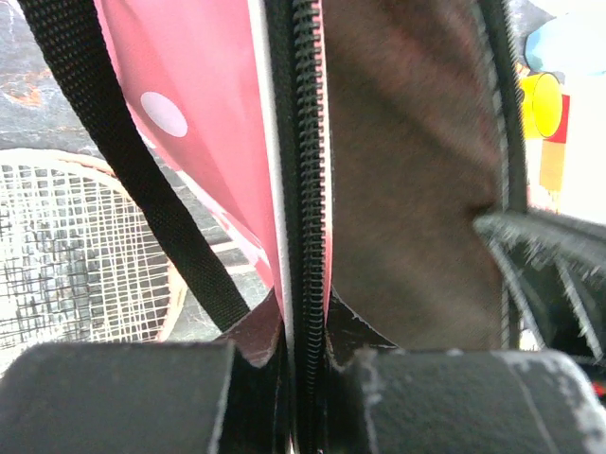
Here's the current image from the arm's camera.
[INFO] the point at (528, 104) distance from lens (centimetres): 49
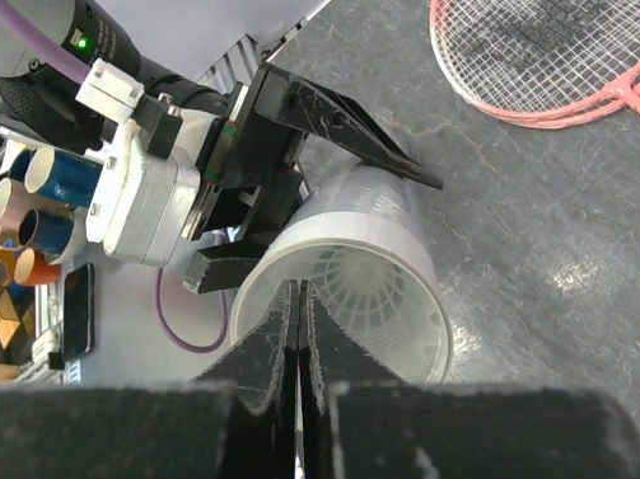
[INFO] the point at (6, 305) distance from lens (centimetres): 256
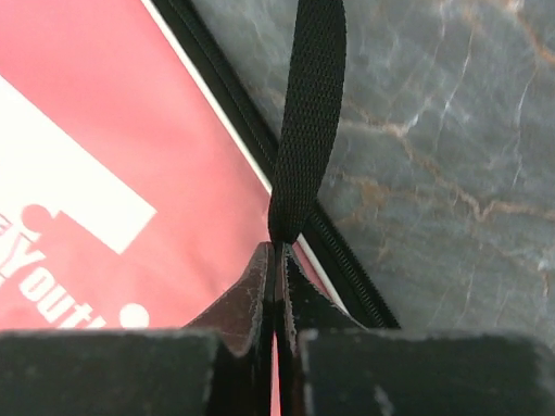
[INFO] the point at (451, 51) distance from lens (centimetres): 17
